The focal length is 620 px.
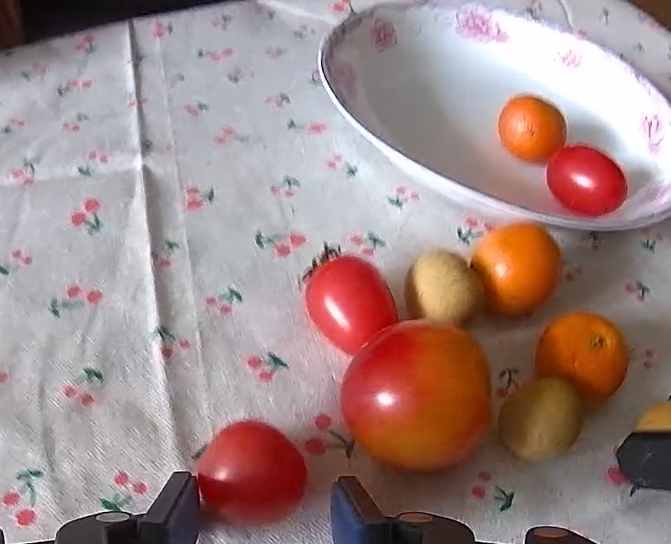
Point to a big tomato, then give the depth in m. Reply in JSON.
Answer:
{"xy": [417, 392], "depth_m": 0.150}

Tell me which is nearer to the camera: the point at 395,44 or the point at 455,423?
the point at 455,423

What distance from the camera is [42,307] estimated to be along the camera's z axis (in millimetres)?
192

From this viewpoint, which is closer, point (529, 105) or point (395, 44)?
point (529, 105)

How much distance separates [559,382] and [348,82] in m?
0.159

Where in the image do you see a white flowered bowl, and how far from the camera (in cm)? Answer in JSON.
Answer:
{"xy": [355, 64], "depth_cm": 27.6}

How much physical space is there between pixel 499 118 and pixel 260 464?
0.191m

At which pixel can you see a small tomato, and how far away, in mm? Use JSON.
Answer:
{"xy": [252, 471], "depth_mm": 134}

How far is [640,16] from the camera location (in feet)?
1.252

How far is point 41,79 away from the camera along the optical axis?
0.292 m

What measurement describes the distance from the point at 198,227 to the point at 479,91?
16.5 cm

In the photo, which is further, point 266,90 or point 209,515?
point 266,90

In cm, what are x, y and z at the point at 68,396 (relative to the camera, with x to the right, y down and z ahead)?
(-8.0, 3.7, 17.1)

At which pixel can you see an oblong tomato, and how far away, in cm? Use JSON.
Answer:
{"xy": [350, 303], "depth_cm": 18.4}

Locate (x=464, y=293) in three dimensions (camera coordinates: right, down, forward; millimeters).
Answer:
(40, 6, 191)

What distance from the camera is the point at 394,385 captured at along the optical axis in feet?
0.499

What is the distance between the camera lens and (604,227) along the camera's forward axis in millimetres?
203

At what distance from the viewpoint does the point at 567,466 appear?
175 mm

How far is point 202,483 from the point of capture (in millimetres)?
139

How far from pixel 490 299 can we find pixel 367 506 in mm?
105

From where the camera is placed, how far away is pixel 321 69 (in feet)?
0.809
